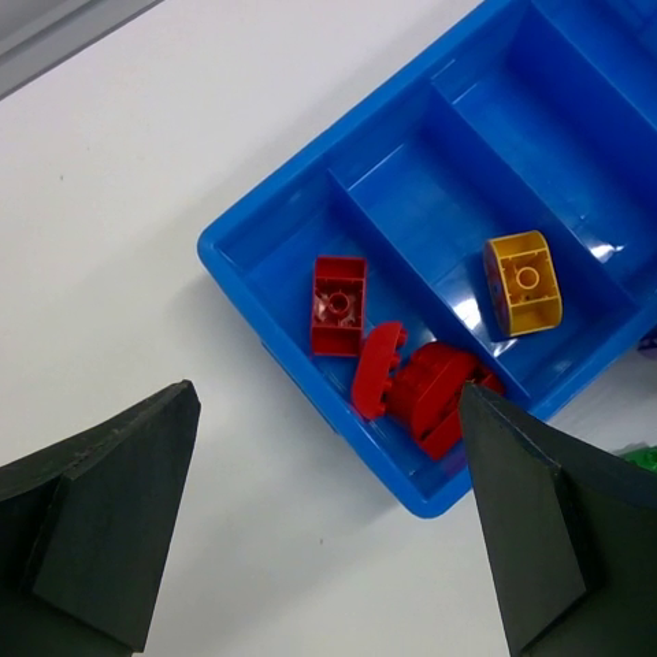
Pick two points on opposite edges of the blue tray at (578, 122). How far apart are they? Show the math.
True size ≈ 19.5 cm
Edge pixels: (420, 54), (649, 327)
Size in the image = √((649 - 420)² + (327 - 54)²) = 356 px
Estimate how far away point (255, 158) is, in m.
0.383
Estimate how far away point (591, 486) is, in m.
0.075
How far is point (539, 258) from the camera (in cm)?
31.9
